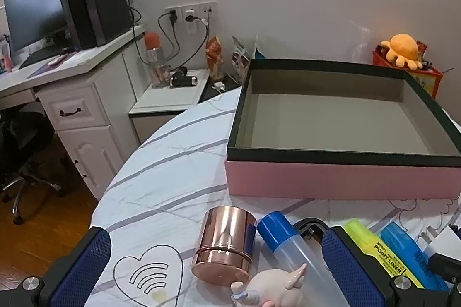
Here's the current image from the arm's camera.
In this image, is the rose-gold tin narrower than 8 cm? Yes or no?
yes
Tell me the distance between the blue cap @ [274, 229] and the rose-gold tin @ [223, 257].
4.6 cm
